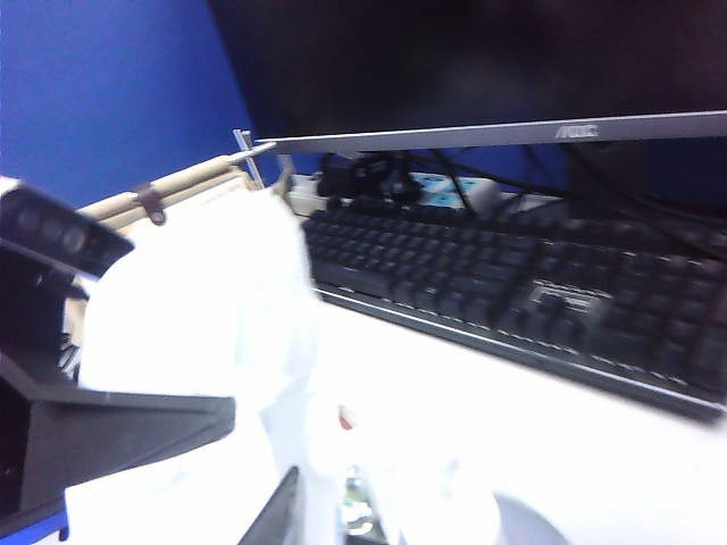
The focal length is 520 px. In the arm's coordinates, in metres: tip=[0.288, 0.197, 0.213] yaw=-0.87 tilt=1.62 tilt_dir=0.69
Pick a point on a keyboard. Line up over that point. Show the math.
Keyboard: at (500, 295)
Where the gripper would land: below the picture
Offset right in the picture ≈ 0.069 m
Offset up in the picture ≈ 0.258 m
Picture right, in the arm's axes = (cos(yaw), sin(yaw)) = (cos(-0.87), sin(-0.87)) = (0.645, -0.764)
Picture up, in the arm's axes = (-sin(yaw), cos(yaw)) = (0.764, 0.645)
Move = offset right × picture right + offset up × picture up = 0.069 × (0.645, -0.764) + 0.258 × (0.764, 0.645) = (0.242, 0.114) m
New position = tip + move = (0.288, 0.197) + (0.242, 0.114) = (0.530, 0.311) m
Length of the move = √(0.242² + 0.114²) = 0.268 m
Lined up before the move (within 0.02 m)? 0.268 ≥ 0.02, so no
